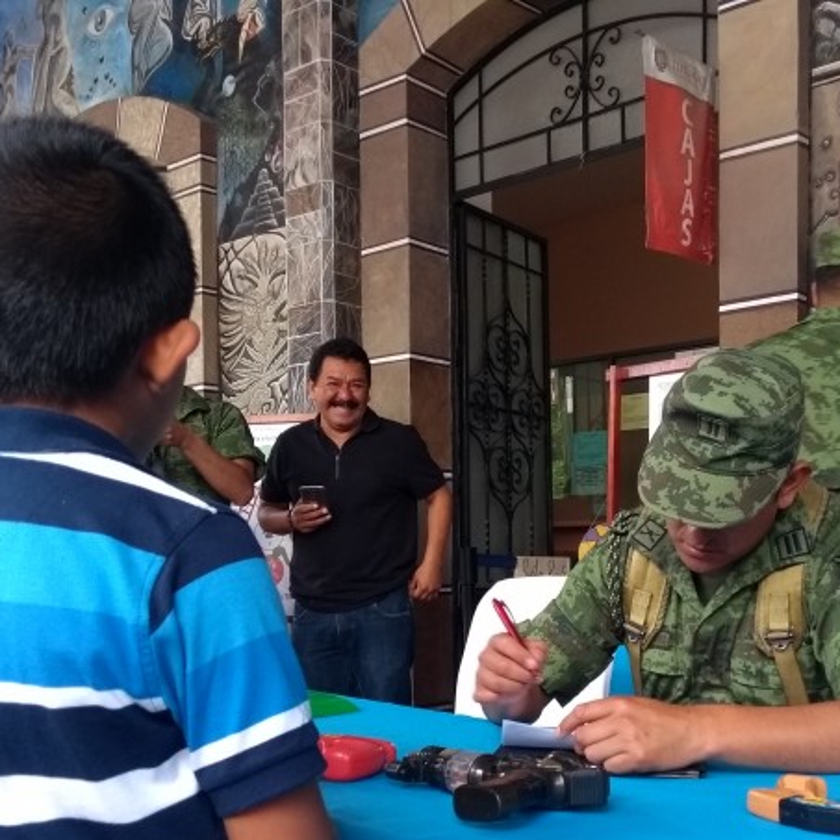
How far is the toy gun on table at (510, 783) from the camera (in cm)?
115.6
